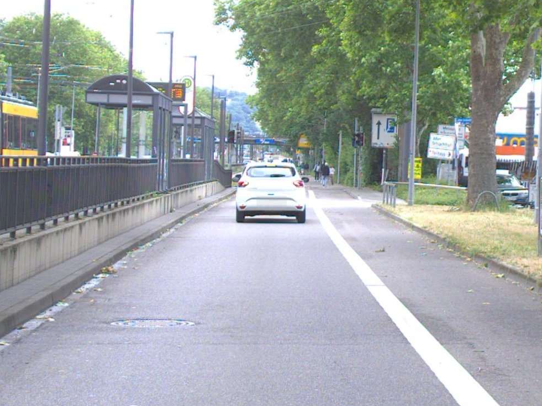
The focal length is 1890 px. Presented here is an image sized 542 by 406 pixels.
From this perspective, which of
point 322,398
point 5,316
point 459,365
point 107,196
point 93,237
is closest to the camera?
point 322,398

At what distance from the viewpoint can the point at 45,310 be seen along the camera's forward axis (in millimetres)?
18313

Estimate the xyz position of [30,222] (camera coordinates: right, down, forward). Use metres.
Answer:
(-2.74, 0.22, 21.64)

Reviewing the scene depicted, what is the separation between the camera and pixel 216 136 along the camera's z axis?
72.7m

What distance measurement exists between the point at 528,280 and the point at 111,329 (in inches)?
355

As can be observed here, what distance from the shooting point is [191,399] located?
12277 millimetres

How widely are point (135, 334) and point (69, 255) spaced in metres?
7.68

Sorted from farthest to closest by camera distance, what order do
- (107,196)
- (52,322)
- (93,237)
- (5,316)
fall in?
(107,196) → (93,237) → (52,322) → (5,316)

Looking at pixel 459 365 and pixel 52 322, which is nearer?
pixel 459 365

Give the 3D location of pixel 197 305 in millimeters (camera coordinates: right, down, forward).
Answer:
(-801, 1108, 20670)

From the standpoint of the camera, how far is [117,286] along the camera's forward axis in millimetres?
23612

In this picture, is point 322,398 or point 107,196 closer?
point 322,398

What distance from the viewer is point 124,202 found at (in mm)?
33781

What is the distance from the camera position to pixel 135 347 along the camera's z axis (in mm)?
15804

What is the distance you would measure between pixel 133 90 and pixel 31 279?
1053 inches

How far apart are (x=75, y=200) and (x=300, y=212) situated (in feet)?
69.1

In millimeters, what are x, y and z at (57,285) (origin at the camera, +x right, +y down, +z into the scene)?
(-2408, 926, 21382)

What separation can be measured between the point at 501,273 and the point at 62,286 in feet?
24.7

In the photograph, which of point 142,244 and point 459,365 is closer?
point 459,365

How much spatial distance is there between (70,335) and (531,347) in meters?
4.09

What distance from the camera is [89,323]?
18062 millimetres

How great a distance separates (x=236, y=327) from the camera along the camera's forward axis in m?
17.7

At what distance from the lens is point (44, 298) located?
63.5ft
